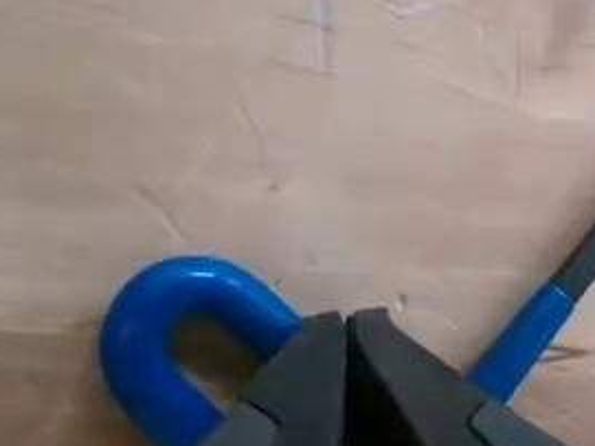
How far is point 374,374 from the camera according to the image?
8.2 cm

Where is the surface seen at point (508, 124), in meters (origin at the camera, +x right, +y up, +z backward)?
(0.035, 0.016, -0.118)

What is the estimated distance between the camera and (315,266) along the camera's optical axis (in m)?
0.111

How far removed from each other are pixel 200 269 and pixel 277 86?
0.030 m

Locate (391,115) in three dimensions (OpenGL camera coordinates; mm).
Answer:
(15, 17, -113)

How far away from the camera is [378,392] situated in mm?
79

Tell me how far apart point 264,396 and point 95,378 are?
0.039m

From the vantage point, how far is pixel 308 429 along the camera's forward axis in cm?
6.7

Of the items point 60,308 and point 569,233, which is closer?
point 60,308

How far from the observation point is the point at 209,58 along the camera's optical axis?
104mm

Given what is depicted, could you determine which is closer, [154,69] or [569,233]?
[154,69]

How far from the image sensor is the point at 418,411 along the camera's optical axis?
7.2 centimetres

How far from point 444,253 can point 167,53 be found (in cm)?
5.4

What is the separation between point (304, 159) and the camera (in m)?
0.109

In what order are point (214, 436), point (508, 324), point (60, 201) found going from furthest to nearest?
1. point (508, 324)
2. point (60, 201)
3. point (214, 436)

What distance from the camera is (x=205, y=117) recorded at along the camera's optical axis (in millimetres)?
104

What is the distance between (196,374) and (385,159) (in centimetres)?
4.4

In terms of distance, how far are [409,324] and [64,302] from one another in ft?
0.177

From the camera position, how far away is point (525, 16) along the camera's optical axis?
0.385 feet

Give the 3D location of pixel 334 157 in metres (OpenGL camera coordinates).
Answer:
(0.006, 0.010, -0.111)

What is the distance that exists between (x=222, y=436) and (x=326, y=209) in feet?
0.168

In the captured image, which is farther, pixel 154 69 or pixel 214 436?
pixel 154 69

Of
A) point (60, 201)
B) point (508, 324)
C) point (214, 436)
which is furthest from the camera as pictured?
point (508, 324)
